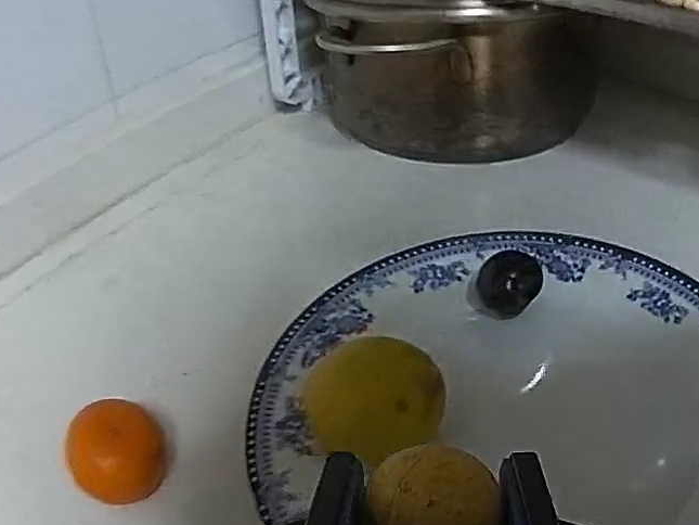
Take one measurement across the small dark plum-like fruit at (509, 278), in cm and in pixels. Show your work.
Real size ≈ 3.2 cm
Edges: (488, 315), (525, 252)
Apparent size = √((525 − 488)² + (315 − 252)²) = 73 px
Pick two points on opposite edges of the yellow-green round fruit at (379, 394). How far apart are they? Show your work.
Real size ≈ 4.9 cm
Edges: (307, 430), (438, 366)
Apparent size = √((438 − 307)² + (430 − 366)²) = 146 px
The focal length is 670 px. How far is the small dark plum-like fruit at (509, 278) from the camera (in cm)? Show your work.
Depth = focal length × real size ÷ apparent size = 670 × 3.2 ÷ 73 = 29.4 cm
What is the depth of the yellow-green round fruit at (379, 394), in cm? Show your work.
Depth = focal length × real size ÷ apparent size = 670 × 4.9 ÷ 146 = 22.5 cm
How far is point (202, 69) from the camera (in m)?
0.43
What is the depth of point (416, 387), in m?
0.22
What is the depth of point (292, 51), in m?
0.45
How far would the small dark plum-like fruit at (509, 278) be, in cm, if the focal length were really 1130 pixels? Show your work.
Depth = focal length × real size ÷ apparent size = 1130 × 3.2 ÷ 73 = 49.5 cm
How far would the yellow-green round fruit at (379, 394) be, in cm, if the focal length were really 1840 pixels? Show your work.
Depth = focal length × real size ÷ apparent size = 1840 × 4.9 ÷ 146 = 61.8 cm
